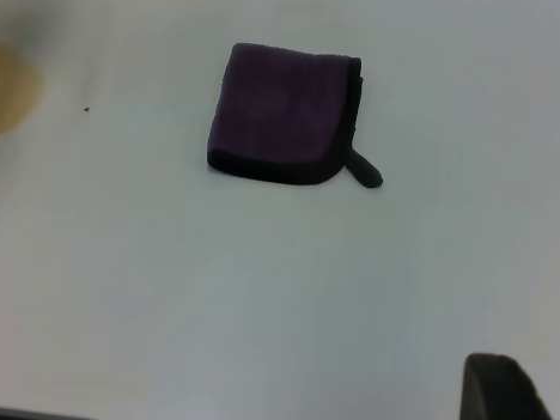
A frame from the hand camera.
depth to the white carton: not in the image
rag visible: yes
